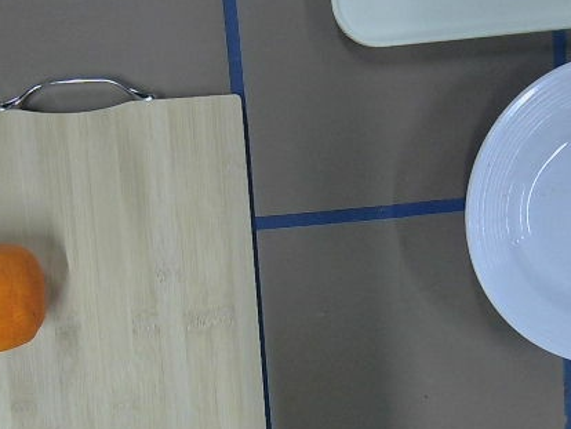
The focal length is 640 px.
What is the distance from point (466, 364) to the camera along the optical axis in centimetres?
50.2

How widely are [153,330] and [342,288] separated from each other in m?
0.147

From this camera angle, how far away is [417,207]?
1.626 ft

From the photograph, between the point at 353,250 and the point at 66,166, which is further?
the point at 353,250

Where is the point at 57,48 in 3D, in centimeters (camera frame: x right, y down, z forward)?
(-16.7, -12.1, 46.9)

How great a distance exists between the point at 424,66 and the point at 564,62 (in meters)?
0.107

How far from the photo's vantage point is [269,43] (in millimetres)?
483

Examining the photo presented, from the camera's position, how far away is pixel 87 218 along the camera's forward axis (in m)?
0.460

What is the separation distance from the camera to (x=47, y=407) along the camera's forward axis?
461 mm

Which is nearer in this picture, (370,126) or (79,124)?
(79,124)

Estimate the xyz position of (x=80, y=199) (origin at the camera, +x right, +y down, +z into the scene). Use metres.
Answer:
(-0.149, -0.011, 0.459)

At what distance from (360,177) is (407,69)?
86 millimetres

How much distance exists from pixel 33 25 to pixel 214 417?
0.319 meters

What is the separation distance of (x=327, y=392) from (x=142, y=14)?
12.46 inches

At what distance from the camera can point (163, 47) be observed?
476 millimetres

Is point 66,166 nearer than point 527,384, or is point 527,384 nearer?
point 66,166

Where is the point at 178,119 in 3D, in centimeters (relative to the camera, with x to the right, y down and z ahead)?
(-7.7, -6.9, 46.4)

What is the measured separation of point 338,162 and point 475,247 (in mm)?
117

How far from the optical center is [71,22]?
0.470 metres

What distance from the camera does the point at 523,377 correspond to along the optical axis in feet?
1.661

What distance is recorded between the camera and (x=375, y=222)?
49.3 centimetres
